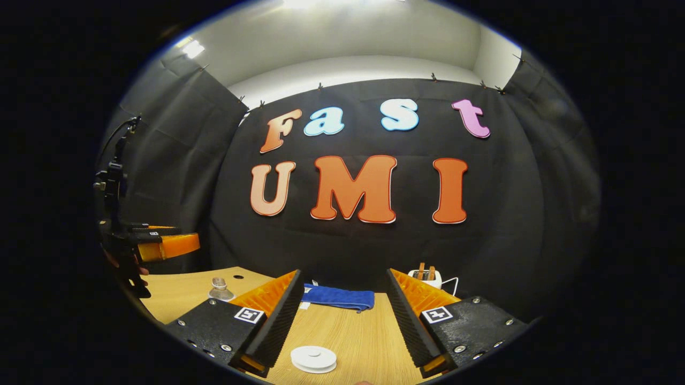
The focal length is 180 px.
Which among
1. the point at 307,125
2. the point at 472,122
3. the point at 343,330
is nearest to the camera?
the point at 343,330

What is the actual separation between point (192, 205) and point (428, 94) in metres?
1.426

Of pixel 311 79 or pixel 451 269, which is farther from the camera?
pixel 311 79

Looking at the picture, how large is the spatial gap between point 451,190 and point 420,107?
449mm

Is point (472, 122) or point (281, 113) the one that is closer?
point (472, 122)

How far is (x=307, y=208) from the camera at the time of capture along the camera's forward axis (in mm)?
735

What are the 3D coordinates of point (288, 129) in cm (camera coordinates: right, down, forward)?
(-26.1, -46.6, 79.7)

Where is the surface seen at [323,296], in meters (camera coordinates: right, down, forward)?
(-0.065, 0.401, 0.632)

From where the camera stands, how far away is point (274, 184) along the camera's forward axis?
30.54 inches

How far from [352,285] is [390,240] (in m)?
0.267

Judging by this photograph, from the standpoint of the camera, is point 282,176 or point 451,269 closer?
point 451,269

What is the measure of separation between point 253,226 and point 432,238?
798mm

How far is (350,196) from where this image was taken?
26.66 inches

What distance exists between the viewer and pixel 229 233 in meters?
0.857

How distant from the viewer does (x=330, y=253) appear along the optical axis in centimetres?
69.5

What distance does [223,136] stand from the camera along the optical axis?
0.903m

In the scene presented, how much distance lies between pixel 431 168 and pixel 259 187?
77.4 cm

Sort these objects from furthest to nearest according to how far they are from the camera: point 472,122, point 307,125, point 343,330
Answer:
point 307,125 > point 472,122 > point 343,330

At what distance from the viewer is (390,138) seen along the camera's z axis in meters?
0.644

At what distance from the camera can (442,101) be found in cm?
57.5

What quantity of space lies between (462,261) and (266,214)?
2.856 ft

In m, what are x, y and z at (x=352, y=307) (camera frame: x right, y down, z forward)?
(0.047, 0.409, 0.555)

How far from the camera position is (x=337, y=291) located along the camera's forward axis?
0.666m
